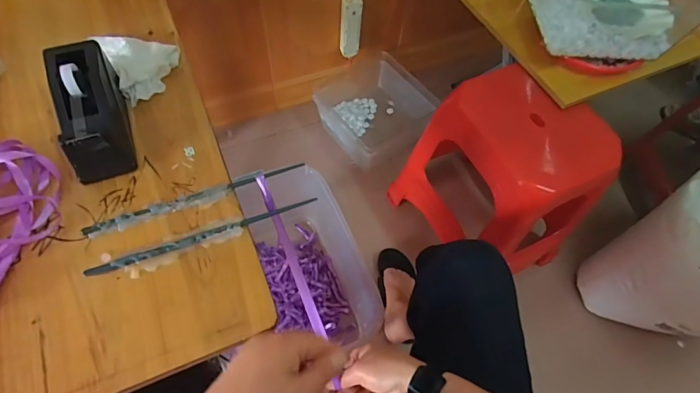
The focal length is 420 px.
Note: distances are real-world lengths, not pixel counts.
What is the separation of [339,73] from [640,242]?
980mm

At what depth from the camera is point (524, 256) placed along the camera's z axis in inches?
49.86

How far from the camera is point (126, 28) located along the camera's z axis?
1.920ft

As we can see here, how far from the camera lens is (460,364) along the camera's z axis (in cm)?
61.7

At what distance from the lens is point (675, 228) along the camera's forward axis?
0.941 meters

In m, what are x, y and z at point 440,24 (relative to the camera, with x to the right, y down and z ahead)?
(0.289, -0.551, 1.334)

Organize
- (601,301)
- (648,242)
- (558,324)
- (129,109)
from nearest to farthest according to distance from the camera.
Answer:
(129,109), (648,242), (601,301), (558,324)

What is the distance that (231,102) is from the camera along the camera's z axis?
4.229 ft

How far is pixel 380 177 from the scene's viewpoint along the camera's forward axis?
135.4 centimetres

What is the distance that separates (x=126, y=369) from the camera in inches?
14.67

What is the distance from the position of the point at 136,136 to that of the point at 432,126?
674 millimetres

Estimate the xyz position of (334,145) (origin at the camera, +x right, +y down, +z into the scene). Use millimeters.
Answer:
(-51, -172, 1392)

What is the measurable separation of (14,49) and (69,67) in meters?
0.190

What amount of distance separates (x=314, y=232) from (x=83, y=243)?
810mm

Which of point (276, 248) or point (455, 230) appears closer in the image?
point (455, 230)

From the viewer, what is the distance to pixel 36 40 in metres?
0.558

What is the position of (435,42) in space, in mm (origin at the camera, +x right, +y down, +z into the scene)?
(285, -516, 1393)

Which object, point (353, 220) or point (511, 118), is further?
point (353, 220)

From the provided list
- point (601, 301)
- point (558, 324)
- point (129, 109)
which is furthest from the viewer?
point (558, 324)

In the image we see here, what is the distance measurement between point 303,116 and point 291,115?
40 millimetres

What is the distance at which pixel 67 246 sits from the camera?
42.3 centimetres

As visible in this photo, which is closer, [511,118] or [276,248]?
[511,118]

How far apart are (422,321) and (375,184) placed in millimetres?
721
